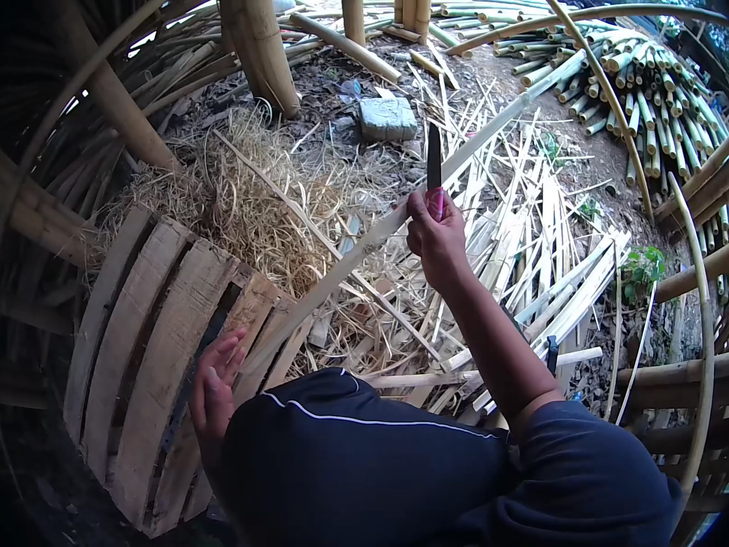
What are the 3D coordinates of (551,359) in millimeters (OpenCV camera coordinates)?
(474, 225, 573)

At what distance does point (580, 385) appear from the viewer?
63.9cm

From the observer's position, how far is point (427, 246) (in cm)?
34.3

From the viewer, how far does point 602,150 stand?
1.057 metres

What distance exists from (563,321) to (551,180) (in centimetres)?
60.1

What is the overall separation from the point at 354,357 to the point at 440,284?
1.232 ft

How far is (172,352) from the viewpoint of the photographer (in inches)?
12.22

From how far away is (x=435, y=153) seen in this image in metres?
0.334

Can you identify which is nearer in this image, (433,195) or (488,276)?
(433,195)

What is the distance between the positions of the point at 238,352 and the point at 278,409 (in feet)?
0.549

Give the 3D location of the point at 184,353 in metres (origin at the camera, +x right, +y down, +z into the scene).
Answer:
(-0.241, 0.109, 0.308)

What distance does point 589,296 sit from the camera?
0.663 metres

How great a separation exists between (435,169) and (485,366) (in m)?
0.280

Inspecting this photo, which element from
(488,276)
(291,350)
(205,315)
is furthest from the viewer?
(488,276)

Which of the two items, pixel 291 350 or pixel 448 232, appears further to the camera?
pixel 291 350

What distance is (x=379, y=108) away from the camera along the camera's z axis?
919 millimetres

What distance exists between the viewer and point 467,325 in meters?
0.354

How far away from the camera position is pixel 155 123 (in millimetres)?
999

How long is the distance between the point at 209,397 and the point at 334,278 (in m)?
0.209

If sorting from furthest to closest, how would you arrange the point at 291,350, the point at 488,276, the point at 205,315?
1. the point at 488,276
2. the point at 291,350
3. the point at 205,315

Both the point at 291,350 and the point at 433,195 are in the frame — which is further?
the point at 291,350

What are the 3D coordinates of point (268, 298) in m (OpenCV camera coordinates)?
(-0.145, 0.039, 0.407)

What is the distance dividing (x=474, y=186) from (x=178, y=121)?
140.6 cm
